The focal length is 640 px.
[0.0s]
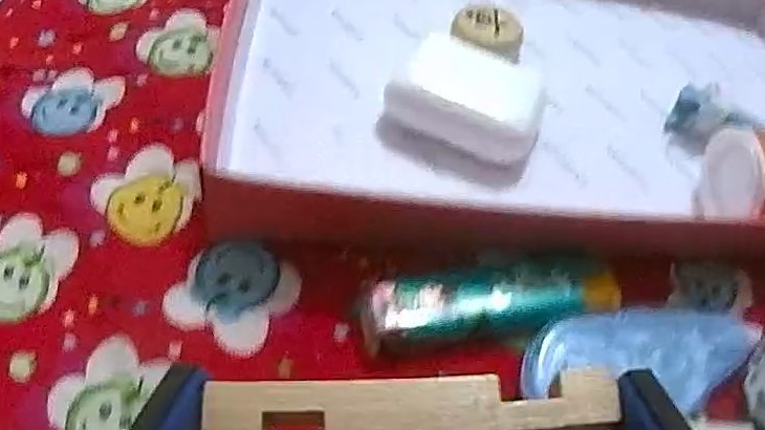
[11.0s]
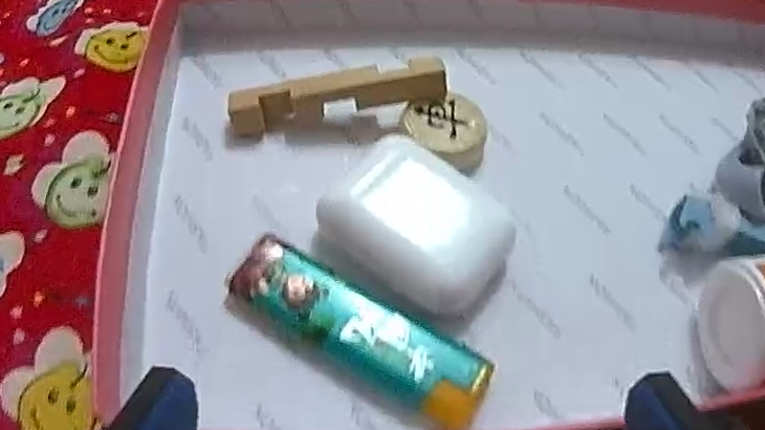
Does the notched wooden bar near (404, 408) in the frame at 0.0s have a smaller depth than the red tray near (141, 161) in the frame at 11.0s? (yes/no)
yes
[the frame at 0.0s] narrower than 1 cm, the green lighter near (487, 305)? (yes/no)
no
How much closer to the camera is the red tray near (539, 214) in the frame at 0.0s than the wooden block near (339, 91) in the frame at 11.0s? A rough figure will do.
3 cm
